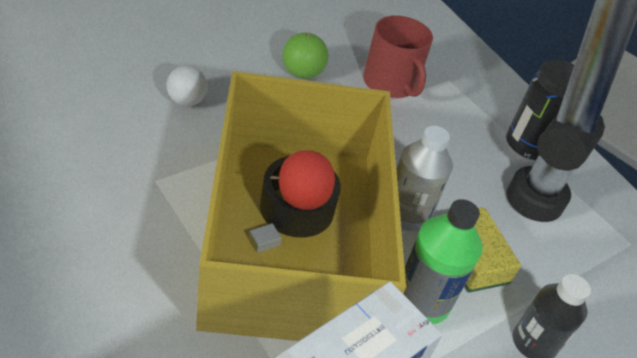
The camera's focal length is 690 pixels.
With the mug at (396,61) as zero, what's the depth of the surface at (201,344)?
around -289 millimeters

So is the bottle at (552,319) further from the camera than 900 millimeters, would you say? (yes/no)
no

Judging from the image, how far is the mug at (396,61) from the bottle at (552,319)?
around 451 millimeters

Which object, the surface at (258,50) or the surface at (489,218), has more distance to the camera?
the surface at (258,50)

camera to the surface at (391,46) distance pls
around 1000 millimeters

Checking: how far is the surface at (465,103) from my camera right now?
around 1080 millimeters

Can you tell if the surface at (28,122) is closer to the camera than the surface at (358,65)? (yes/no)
yes

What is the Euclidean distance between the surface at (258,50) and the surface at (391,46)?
around 221 millimeters

